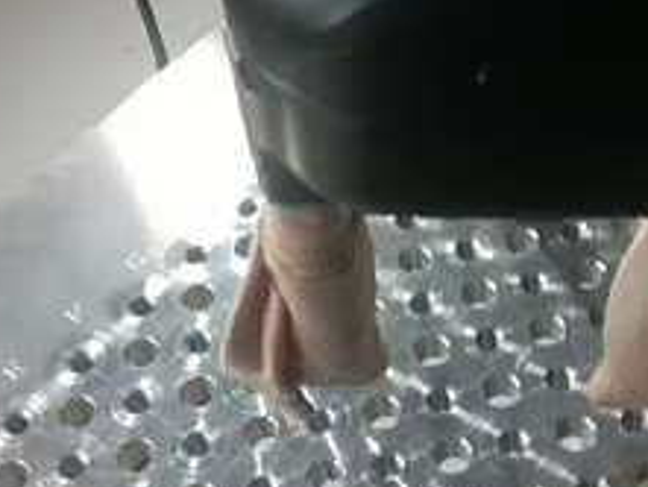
### Depth estimate for the point at <127, 462>, please. (Unit: inches)
Roughly 8.3 in from the viewpoint.

### Depth estimate for the point at <543, 426>, please. (Unit: inches)
Roughly 7.7 in from the viewpoint.

### Depth estimate for the point at <505, 476>, please. (Unit: inches)
Roughly 7.4 in from the viewpoint.

### Depth estimate for the point at <517, 306>, please. (Unit: inches)
Roughly 8.5 in from the viewpoint.

### Depth estimate for the point at <115, 74>, please. (Unit: inches)
Roughly 56.2 in from the viewpoint.

